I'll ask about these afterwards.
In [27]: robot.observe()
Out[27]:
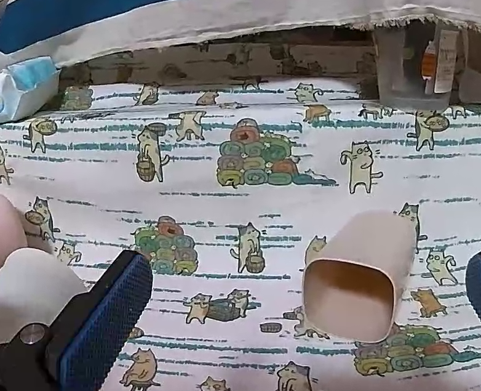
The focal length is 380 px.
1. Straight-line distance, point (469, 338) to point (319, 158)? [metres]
Around 0.21m.
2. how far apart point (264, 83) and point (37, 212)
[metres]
Around 0.31m.
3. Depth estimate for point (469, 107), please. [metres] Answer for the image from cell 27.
Around 0.32m.
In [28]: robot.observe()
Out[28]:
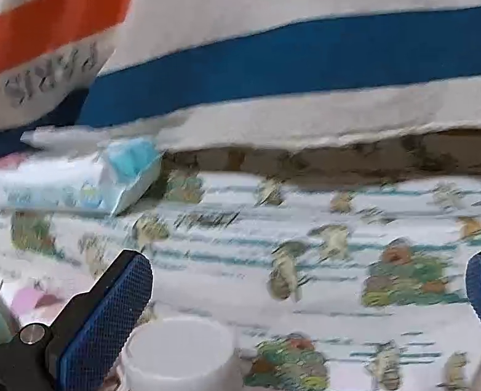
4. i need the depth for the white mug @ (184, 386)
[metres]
Around 0.20m.
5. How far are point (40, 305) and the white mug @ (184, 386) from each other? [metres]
Around 0.26m.
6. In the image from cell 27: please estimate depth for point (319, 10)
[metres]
Around 0.34m.
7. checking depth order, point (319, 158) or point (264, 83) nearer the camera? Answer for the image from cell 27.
Point (319, 158).
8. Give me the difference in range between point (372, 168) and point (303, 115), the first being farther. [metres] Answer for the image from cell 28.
Around 0.10m.
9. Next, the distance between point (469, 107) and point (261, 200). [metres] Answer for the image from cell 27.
Around 0.23m.
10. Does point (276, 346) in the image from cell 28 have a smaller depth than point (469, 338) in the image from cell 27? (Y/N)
N.
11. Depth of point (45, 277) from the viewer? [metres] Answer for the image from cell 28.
Around 0.41m.
